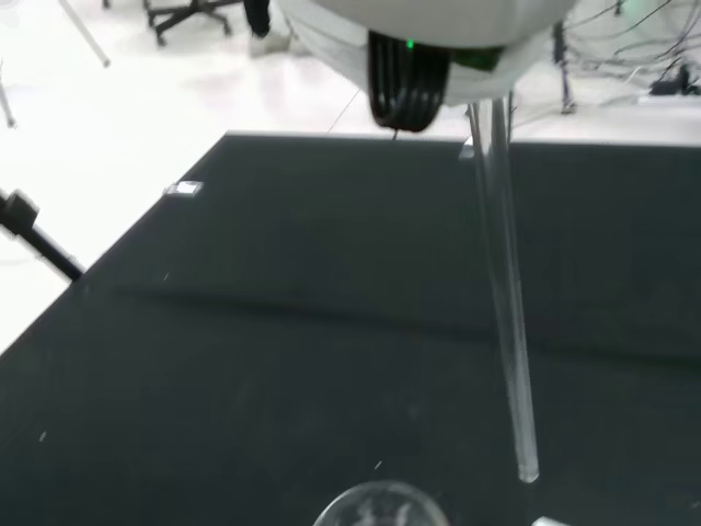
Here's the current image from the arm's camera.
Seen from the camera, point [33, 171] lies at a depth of 107.1 in.
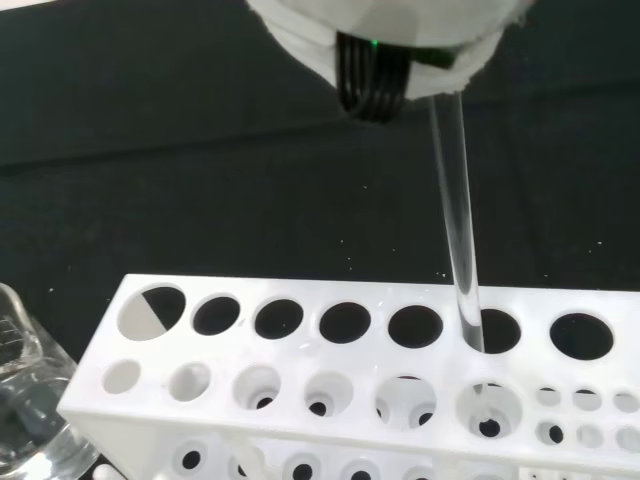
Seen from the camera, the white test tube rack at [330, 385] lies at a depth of 9.8 in.
